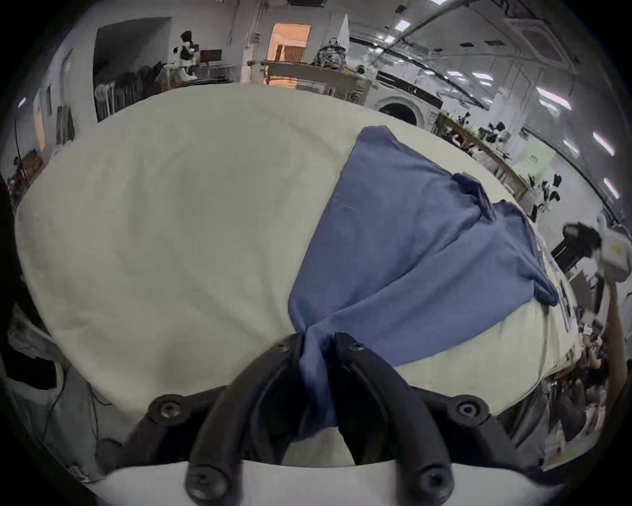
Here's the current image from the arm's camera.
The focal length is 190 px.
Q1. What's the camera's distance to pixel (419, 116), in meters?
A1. Approx. 1.085 meters

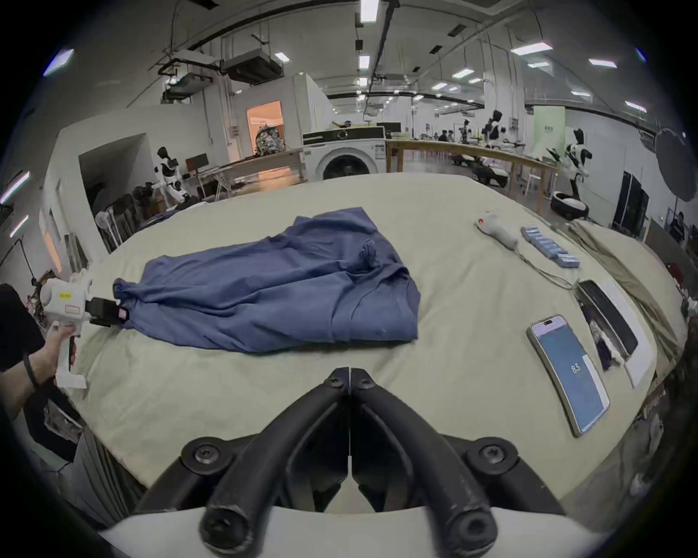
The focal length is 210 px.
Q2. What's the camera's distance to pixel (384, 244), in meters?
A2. Approx. 0.349 meters

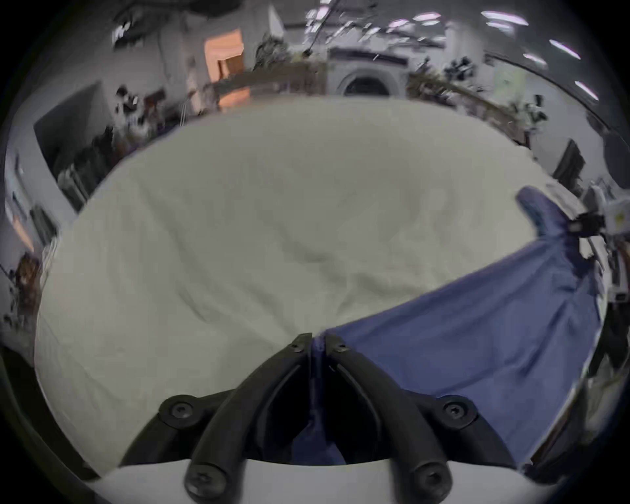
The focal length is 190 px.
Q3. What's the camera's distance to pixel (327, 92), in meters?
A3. Approx. 0.985 meters

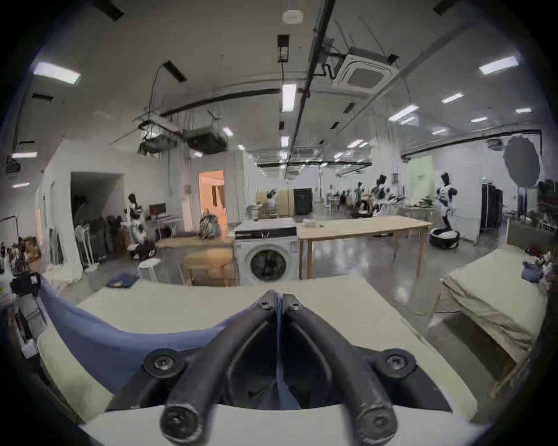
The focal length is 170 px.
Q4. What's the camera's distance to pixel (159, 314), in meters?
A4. Approx. 0.675 meters

